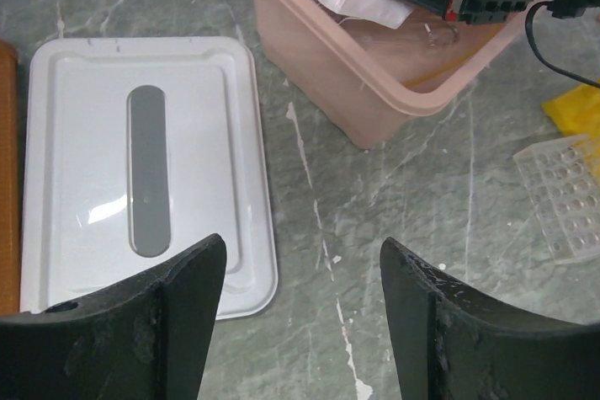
Find any tray and give the pixel.
Answer:
(71, 147)
